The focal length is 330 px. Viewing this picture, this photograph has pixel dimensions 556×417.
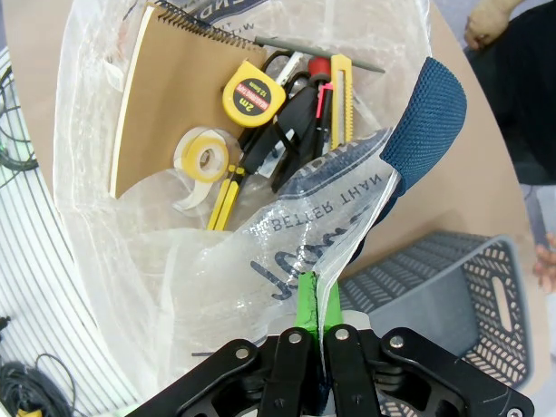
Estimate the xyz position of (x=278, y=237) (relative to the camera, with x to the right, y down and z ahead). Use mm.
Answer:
(0, 17, 195)

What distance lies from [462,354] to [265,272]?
405 millimetres

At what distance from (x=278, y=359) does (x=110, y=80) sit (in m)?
0.407

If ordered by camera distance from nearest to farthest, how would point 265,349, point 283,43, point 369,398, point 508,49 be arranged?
point 369,398
point 265,349
point 283,43
point 508,49

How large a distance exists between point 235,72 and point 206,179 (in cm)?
11.6

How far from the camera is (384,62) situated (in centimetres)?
37.1

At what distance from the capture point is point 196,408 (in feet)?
0.253

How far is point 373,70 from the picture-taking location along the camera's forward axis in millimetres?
368

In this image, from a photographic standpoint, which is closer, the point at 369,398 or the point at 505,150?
the point at 369,398

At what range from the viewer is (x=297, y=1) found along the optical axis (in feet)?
1.193

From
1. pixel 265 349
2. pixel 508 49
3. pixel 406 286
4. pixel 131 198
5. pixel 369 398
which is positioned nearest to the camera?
pixel 369 398

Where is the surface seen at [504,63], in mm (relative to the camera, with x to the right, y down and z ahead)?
(419, -270, 464)

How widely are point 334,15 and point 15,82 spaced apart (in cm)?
47.1

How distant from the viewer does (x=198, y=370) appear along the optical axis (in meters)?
0.088

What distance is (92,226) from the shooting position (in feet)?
1.239

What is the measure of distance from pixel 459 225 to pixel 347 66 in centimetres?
24.9

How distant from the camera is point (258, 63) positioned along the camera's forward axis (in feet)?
1.122

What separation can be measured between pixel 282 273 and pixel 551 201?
1689mm

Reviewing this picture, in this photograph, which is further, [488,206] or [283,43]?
[488,206]

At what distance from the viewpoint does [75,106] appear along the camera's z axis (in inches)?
14.34

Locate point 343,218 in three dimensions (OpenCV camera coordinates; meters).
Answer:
(0.039, 0.006, 0.196)

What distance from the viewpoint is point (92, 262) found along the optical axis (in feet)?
1.249
